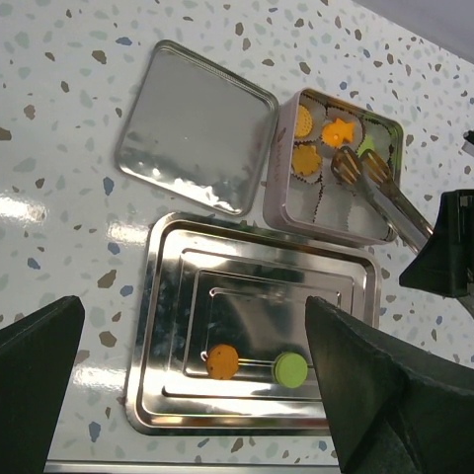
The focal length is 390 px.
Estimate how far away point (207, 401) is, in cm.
46.4
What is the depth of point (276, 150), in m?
0.516
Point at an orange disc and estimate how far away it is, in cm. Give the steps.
Location: (221, 362)
Edges: (222, 345), (222, 379)
Size in pixels = 379 − 345 = 34 px
Physical size ≈ 4.1 cm
Depth = focal length × physical size / size in pixels = 390 × 4.1 / 34 = 47.0 cm
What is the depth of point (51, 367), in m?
0.117
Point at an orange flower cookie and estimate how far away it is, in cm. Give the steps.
Location: (307, 162)
Edges: (305, 176), (307, 145)
Size in pixels = √((307 − 305)² + (176 − 145)²) = 31 px
Physical size ≈ 4.0 cm
Depth = focal length × physical size / size in pixels = 390 × 4.0 / 31 = 50.3 cm
